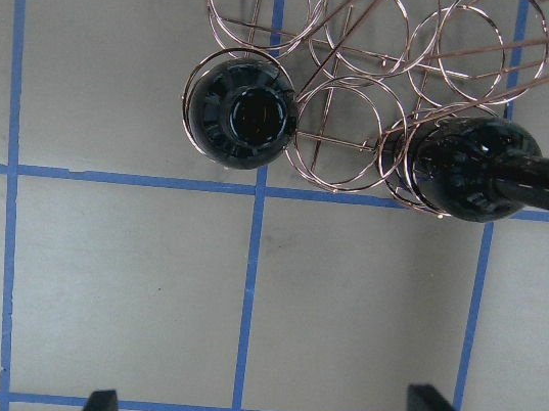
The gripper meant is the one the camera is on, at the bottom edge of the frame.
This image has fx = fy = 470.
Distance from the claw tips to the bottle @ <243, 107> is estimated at 12 cm.
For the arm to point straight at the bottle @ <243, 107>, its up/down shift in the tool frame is 10 cm up.
